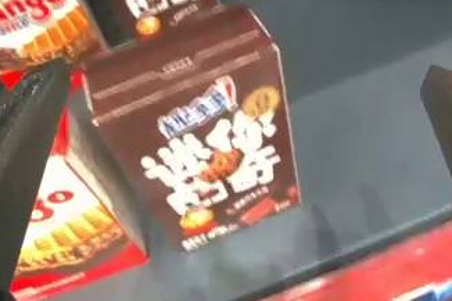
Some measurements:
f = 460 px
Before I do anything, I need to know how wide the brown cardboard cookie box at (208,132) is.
9.3 centimeters

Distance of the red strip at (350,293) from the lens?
29.6 centimeters

